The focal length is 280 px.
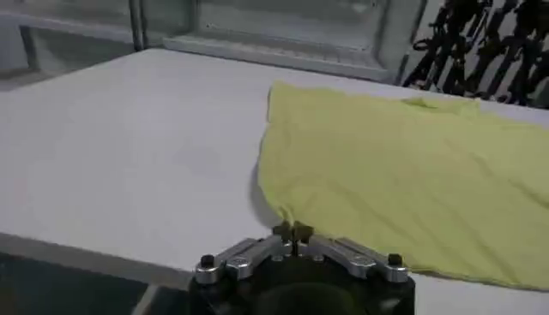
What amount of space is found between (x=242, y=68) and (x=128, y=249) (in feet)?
1.725

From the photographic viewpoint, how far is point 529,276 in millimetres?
218

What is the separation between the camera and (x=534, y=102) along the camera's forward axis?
1.337m

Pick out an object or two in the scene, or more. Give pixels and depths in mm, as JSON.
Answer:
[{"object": "fabric", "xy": [403, 172], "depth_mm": 333}]

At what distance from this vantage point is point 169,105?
42.5 centimetres

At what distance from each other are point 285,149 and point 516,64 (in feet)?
4.755

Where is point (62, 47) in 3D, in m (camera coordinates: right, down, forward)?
(-1.166, -0.624, 1.535)

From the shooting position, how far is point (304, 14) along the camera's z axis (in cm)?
136.1

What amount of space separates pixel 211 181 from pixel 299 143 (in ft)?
0.436

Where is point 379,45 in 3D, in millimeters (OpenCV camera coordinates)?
(475, -528, 1285)

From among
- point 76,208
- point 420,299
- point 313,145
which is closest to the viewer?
point 420,299

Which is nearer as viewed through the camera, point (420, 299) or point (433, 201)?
point (420, 299)

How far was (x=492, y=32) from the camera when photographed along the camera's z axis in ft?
3.624

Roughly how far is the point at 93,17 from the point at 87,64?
14.63 inches

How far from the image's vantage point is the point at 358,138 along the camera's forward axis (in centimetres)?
39.8

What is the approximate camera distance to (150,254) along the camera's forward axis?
19.9 centimetres

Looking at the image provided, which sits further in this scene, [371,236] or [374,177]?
[374,177]

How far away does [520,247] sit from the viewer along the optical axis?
0.245 metres
